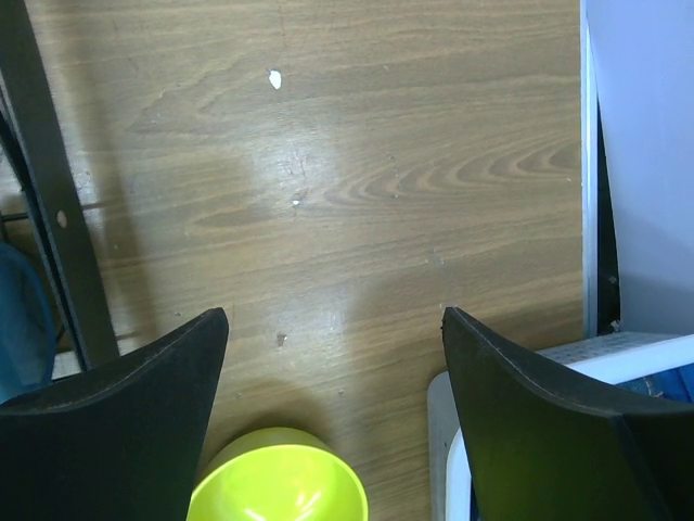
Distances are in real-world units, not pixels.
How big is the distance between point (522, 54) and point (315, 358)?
25.6 centimetres

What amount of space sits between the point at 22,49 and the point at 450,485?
11.62 inches

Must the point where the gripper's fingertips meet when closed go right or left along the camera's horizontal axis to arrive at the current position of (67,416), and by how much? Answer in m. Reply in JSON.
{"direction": "left", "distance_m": 0.039}

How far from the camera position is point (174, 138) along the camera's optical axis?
24.6 centimetres

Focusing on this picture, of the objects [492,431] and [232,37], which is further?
[232,37]

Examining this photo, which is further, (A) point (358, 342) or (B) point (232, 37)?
(A) point (358, 342)

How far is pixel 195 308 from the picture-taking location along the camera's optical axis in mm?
266

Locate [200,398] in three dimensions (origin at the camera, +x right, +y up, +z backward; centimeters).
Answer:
(-4.3, -3.9, -12.2)

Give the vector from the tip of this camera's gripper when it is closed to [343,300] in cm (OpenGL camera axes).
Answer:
(0.1, -0.6, -14.2)

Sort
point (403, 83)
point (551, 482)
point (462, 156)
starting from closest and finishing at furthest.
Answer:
point (551, 482), point (403, 83), point (462, 156)

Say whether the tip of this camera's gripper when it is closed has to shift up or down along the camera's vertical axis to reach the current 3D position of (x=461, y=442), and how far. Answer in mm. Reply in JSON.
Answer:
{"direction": "down", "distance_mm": 67}

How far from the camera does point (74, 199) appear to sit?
228mm

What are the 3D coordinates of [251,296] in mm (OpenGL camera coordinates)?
(-63, -22, -274)

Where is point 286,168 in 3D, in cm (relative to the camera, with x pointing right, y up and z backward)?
(-3.9, 5.9, -26.6)

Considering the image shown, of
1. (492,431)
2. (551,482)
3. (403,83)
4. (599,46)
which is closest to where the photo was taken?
(551,482)

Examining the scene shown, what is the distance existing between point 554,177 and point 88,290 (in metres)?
0.318

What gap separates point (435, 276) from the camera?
0.306 metres

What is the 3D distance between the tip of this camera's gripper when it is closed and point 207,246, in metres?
0.142

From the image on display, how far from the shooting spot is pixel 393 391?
1.028 feet

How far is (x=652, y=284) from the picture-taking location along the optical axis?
1.246 feet

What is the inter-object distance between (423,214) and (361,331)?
0.092 meters

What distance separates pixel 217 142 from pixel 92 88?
0.070 m

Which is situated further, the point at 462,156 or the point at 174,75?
the point at 462,156

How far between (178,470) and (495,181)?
27.2 centimetres

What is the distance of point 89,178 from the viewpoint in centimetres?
23.8

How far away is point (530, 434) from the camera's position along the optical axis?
0.075m

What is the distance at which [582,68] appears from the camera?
31.1 cm
